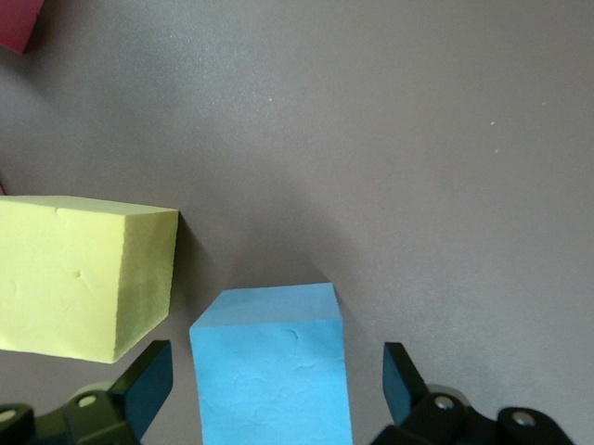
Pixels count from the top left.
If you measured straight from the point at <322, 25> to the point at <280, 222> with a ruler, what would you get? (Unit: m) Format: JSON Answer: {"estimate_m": 0.106}
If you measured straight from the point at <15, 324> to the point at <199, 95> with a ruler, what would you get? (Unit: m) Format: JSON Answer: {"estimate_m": 0.134}
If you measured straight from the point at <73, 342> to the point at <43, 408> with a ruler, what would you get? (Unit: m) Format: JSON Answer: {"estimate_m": 0.107}
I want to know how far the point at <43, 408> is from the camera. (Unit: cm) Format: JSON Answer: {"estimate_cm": 20.9}
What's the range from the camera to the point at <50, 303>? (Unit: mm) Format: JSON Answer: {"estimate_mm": 141}
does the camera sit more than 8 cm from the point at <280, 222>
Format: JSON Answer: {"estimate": true}
